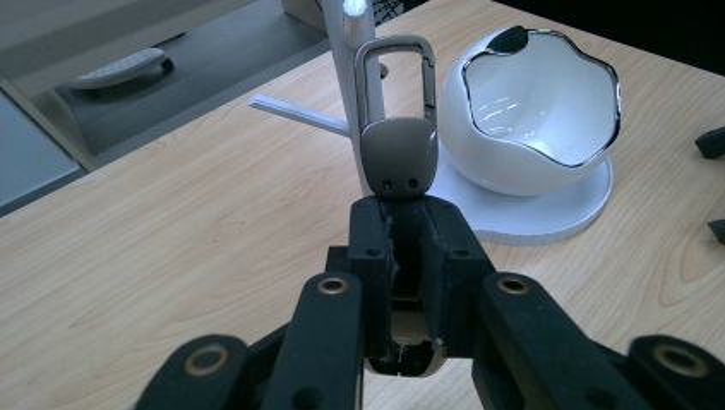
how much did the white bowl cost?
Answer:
Can't tell the price of the bowl from a photo.
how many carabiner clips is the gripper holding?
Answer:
It's holding one carabiner clip.
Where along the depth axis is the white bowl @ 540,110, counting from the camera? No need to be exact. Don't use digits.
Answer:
Thirty-three centimetres.
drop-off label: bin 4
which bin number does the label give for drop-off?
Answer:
bin 4
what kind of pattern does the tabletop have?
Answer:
light wood grain
